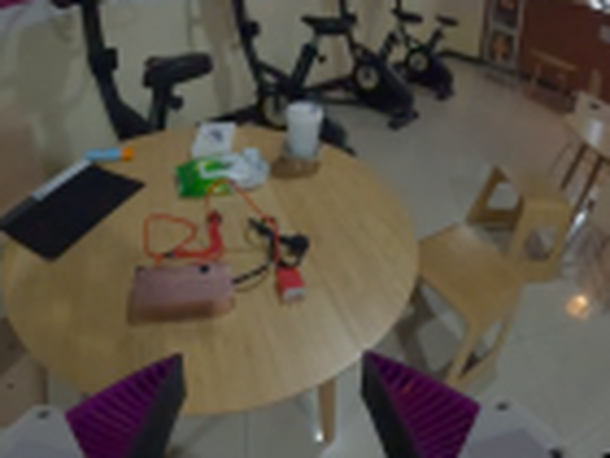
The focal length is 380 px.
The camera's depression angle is 38°.
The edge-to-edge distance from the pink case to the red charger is 3 inches.
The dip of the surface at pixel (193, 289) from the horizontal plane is 2°.
